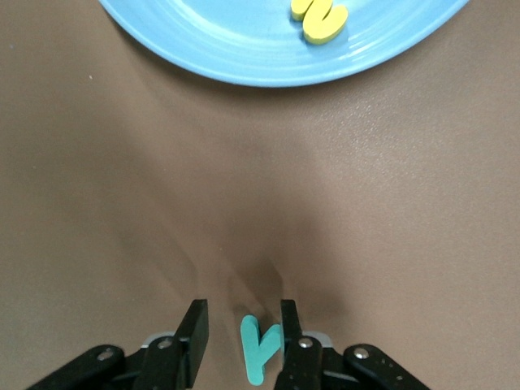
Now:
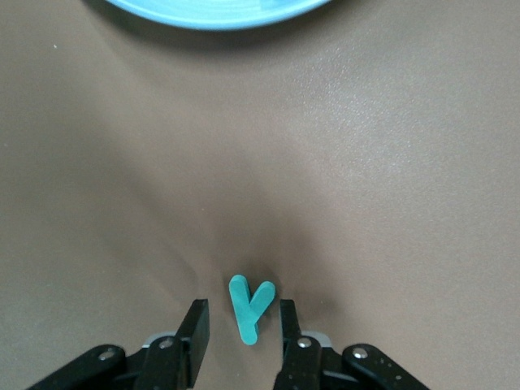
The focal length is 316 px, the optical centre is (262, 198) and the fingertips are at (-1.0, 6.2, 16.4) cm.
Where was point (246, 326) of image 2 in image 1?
[254, 367]
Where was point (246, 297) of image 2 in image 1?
[256, 340]
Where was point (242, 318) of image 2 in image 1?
[250, 360]
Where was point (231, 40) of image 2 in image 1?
[266, 95]
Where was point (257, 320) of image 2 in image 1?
[264, 363]
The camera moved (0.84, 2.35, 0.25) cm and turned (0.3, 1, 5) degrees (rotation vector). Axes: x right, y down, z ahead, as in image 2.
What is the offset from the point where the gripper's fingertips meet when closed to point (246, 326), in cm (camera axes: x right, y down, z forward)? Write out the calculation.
Match in image 1: (254, 367)
Lens distortion: small
Without the rotation = (254, 367) rotated by (-0.3, -1, -5) degrees = (263, 369)
Parallax in y = 369 - 326 = 43 px
Pixels from centre = 369 - 198 = 171 px
Depth = (focal length * move down - pixels from centre * move ahead) / parallax = (316 * 2.35 - 171 * 0.25) / 43 = (742.6 - 42.75) / 43 = 699.85 / 43 = 16.3 cm
Right of the camera = (x - centre x) * depth / focal length = (246 - 262) * 16.3 / 316 = -0.8 cm
Down from the camera = (y - centre y) * depth / focal length = (326 - 198) * 16.3 / 316 = 6.6 cm
Offset = (right, down, depth) - fingertips = (-0.8, 6.6, 16.3) - (-1.0, 6.2, 16.4) = (0.2, 0.4, -0.1) cm
Would closing now pinch that exact spot? yes
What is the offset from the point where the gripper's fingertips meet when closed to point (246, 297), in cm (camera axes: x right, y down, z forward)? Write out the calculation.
Match in image 1: (256, 340)
Lens distortion: small
Without the rotation = (256, 340) rotated by (-0.3, -1, -5) degrees = (263, 342)
Parallax in y = 342 - 297 = 45 px
Pixels from centre = 342 - 198 = 144 px
Depth = (focal length * move down - pixels from centre * move ahead) / parallax = (316 * 2.35 - 144 * 0.25) / 45 = (742.6 - 36) / 45 = 706.6 / 45 = 15.7 cm
Right of the camera = (x - centre x) * depth / focal length = (246 - 262) * 15.7 / 316 = -0.8 cm
Down from the camera = (y - centre y) * depth / focal length = (297 - 198) * 15.7 / 316 = 4.9 cm
Offset = (right, down, depth) - fingertips = (-0.8, 4.9, 15.7) - (-1.0, 6.2, 16.4) = (0.2, -1.3, -0.7) cm
Would closing now pinch that exact spot? maybe
